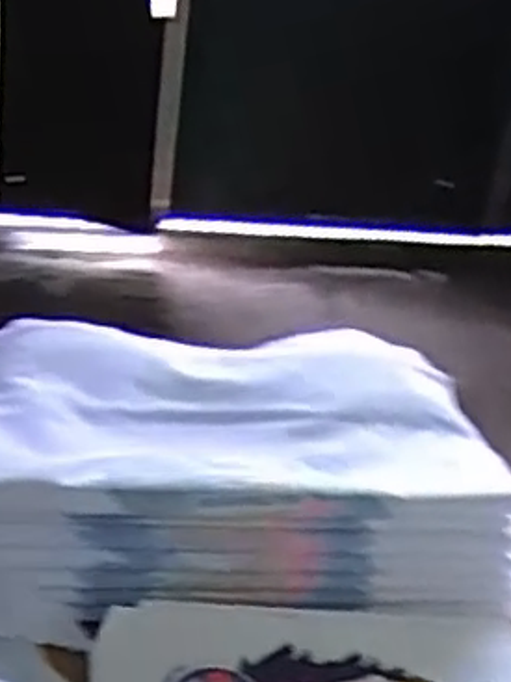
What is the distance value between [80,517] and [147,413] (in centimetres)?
16.6

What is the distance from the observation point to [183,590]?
1.026 meters

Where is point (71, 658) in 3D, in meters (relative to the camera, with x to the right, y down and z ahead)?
(-0.168, 0.290, 0.972)

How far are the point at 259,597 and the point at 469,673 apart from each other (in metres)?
0.210

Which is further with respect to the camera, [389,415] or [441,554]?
[389,415]

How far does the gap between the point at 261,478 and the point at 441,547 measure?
191mm

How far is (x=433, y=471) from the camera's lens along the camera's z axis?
3.484ft

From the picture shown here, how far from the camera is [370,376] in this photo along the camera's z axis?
1.221 m

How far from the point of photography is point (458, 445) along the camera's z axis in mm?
1119

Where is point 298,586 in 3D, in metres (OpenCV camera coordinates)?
(0.042, 0.236, 1.039)

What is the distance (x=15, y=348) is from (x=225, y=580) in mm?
354

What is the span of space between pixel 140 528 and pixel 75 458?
0.090m

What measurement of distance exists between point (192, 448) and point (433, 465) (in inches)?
9.34

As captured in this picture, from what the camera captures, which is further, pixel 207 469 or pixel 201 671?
pixel 207 469

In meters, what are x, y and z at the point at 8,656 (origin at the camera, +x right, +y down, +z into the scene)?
(-0.224, 0.285, 0.961)

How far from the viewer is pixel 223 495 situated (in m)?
0.997

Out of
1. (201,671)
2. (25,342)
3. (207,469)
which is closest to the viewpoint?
(201,671)

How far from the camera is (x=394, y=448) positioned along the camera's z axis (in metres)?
1.090

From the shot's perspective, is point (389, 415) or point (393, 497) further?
point (389, 415)

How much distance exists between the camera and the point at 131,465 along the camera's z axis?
102.3cm

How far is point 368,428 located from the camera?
114.6 centimetres

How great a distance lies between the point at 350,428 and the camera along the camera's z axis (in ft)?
3.758

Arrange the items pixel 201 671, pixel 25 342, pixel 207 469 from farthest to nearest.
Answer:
pixel 25 342 → pixel 207 469 → pixel 201 671
